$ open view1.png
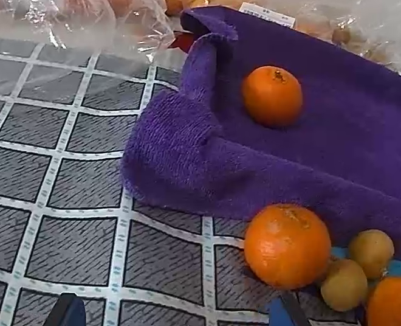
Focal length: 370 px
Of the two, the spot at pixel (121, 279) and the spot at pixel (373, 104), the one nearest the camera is the spot at pixel (121, 279).
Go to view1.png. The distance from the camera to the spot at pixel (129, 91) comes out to two hundred forty-two millimetres.
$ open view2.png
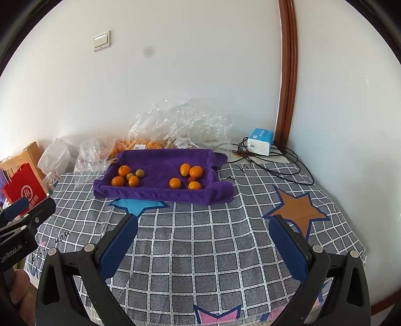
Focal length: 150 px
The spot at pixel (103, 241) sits sixty-nine millimetres from the camera.
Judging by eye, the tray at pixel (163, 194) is three hundred seventy-three millimetres from the camera.
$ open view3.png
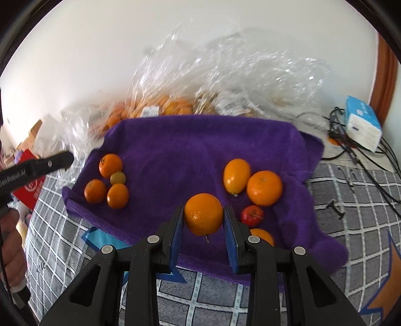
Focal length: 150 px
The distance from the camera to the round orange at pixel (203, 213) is one hundred six millimetres.
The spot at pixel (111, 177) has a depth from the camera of two hundred six millimetres.
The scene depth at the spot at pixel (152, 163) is two hundred thirty-four millimetres.
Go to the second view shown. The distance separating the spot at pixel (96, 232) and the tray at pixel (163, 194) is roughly two hundred two millimetres.
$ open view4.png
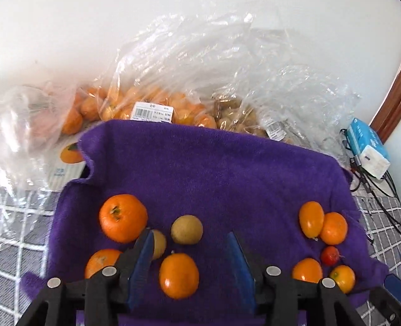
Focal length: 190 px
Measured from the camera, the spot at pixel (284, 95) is two hundred eighty-five millimetres away.
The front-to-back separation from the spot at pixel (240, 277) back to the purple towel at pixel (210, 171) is one hundred forty-six millimetres.
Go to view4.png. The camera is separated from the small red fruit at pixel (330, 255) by one hundred sixty millimetres.
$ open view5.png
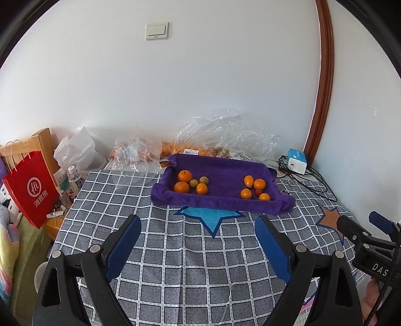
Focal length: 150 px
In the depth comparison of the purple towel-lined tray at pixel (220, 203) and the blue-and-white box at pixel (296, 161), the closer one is the purple towel-lined tray.
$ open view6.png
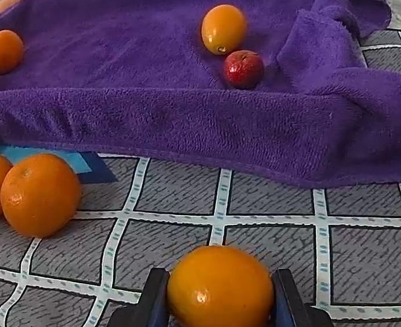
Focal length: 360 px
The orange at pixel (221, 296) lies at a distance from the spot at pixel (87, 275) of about sixty-six millimetres.
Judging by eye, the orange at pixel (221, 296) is ninety-seven millimetres from the camera.
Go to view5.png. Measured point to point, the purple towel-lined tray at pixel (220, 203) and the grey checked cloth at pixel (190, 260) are one hundred sixty-five millimetres apart.
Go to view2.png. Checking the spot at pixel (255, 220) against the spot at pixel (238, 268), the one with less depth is the spot at pixel (238, 268).
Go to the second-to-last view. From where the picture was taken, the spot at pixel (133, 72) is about four hundred eighty-seven millimetres away.
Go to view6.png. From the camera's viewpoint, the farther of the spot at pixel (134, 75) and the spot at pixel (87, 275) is the spot at pixel (134, 75).
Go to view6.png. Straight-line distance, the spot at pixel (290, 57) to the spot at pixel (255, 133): ninety millimetres.
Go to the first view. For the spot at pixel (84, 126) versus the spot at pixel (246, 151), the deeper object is the spot at pixel (84, 126).
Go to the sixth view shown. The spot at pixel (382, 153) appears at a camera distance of one hundred forty-one millimetres.
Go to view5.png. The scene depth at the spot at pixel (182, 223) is three hundred thirty-eight millimetres.
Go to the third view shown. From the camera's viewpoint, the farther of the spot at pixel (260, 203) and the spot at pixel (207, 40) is the spot at pixel (207, 40).
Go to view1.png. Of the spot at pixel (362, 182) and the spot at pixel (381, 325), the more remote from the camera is the spot at pixel (362, 182).
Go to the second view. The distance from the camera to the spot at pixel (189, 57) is four hundred eighty-six millimetres.
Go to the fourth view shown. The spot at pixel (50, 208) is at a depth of one hundred fifty-four millimetres.
